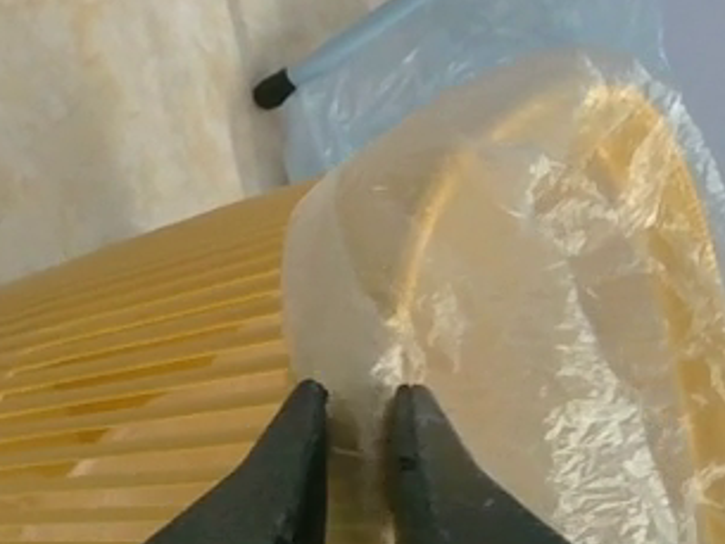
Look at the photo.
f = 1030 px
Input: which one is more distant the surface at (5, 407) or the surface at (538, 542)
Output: surface at (5, 407)
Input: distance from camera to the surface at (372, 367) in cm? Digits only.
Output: 15.3
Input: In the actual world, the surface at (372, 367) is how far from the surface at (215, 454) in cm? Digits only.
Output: 4.9
